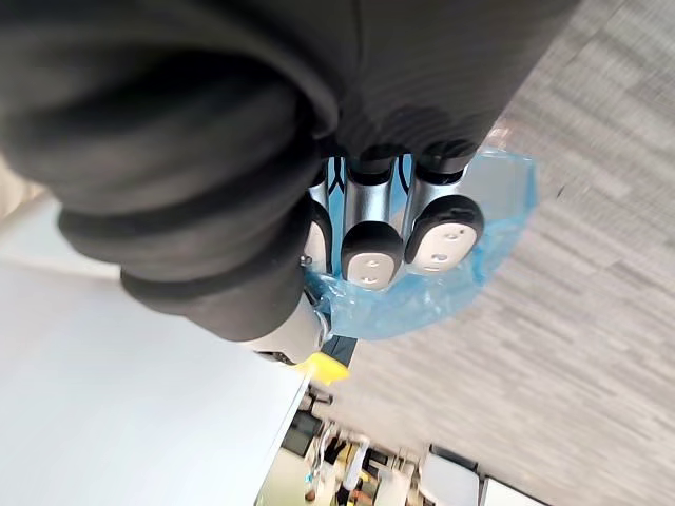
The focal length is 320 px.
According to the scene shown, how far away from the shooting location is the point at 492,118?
0.070m

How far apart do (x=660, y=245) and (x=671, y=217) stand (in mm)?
87

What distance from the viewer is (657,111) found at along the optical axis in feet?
1.802

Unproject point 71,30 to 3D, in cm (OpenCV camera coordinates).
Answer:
(-2.9, -2.6, 3.5)

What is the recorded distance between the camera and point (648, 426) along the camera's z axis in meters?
1.429

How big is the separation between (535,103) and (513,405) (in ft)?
6.120

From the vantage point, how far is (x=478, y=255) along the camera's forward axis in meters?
0.140

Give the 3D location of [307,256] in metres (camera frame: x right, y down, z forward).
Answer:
(-0.007, -0.003, 0.116)

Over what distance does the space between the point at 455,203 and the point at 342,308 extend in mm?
58

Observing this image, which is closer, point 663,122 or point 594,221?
point 663,122

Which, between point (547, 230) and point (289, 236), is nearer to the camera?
point (289, 236)

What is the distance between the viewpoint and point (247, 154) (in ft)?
0.157

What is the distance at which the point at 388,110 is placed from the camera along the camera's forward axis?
0.203 feet

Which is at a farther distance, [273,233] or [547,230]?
[547,230]

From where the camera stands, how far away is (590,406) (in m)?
1.502

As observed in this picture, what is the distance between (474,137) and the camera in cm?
7.5

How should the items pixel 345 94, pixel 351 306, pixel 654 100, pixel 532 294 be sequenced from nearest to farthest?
pixel 345 94, pixel 351 306, pixel 654 100, pixel 532 294

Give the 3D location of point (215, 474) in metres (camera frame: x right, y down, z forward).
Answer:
(-0.465, 0.871, 1.327)

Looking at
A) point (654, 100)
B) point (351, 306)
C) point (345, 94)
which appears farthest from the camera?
point (654, 100)

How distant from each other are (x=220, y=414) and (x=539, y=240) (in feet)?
4.563

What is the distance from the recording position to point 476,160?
15.7 centimetres

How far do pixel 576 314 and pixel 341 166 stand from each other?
124.3 centimetres

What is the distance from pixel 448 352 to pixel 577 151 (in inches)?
49.28
